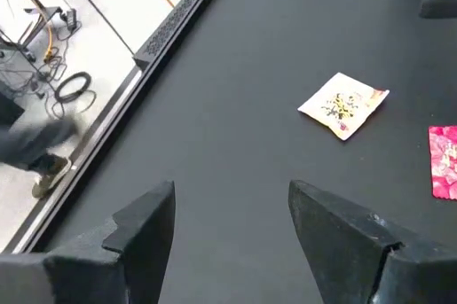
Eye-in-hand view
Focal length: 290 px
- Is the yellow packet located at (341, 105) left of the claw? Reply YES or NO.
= NO
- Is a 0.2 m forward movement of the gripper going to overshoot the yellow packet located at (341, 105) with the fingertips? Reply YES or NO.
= NO
